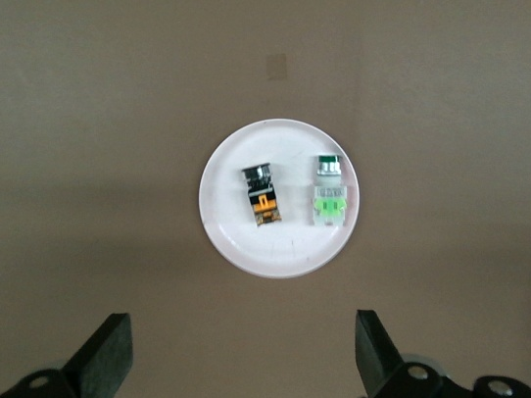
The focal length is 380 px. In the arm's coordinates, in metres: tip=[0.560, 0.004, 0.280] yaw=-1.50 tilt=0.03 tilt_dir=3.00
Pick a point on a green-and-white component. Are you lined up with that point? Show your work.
Green-and-white component: pixel (330, 192)
Where the gripper would land: (262, 204)
Gap right in the picture ≈ 0.077 m
Gap up in the picture ≈ 0.014 m
Picture right, in the arm's axes = (cos(yaw), sin(yaw)) = (cos(-1.50), sin(-1.50)) = (0.071, -0.997)
Picture up, in the arm's axes = (-sin(yaw), cos(yaw)) = (0.997, 0.071)
Move = gap right × picture right + gap up × picture up = 0.077 × (0.071, -0.997) + 0.014 × (0.997, 0.071) = (0.019, -0.076) m
Goal = tip + move = (0.560, 0.004) + (0.019, -0.076) = (0.579, -0.072) m
Distance to move = √(0.019² + (-0.076)²) = 0.078 m
Lined up (within 0.02 m)? 0.078 ≥ 0.02, so no
